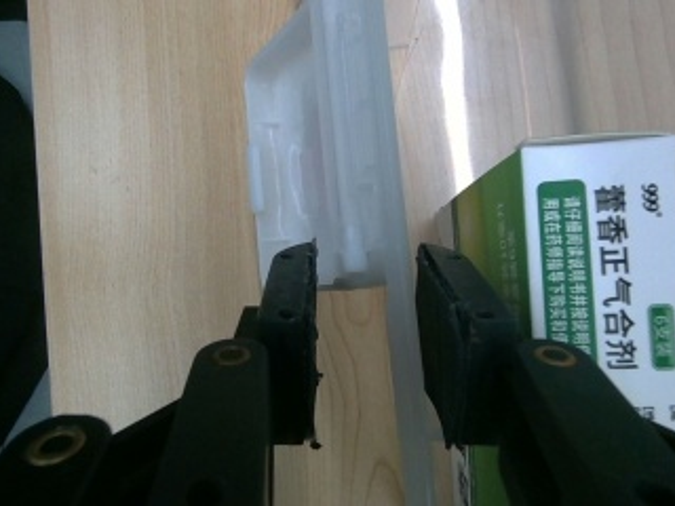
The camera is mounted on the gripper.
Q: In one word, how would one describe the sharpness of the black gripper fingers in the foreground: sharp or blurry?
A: Sharp
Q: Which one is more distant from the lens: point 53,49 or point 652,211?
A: point 53,49
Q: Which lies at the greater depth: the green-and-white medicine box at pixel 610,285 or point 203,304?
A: point 203,304
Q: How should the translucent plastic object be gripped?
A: It should be grasped gently by its thin upright edge so that the plastic does not bend or crack.
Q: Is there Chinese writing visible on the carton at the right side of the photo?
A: Yes, there is.
